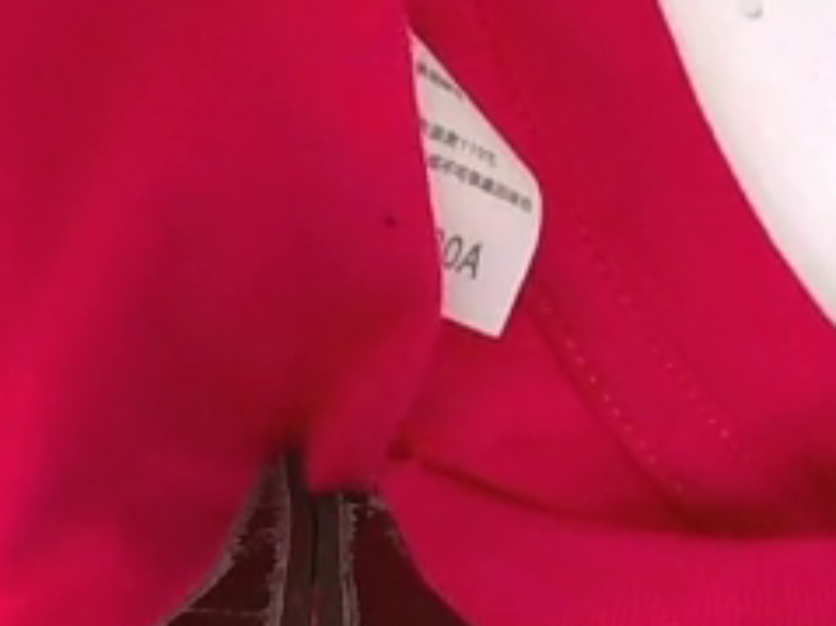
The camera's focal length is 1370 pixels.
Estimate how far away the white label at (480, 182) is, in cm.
16.1
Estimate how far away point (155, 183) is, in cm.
14.1
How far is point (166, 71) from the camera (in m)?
0.14
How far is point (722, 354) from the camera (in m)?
0.15
